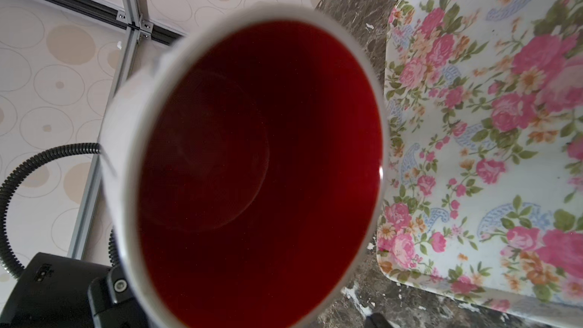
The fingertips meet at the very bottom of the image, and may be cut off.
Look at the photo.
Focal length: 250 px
### In the left-right direction, how far is the floral tray at pixel (512, 224) from the fingers? Tell me briefly.
I'd say 0.155 m right.

### Can you tell how far the floral tray at pixel (512, 224) is from the camera? Tell me briefly.
It's 0.171 m away.

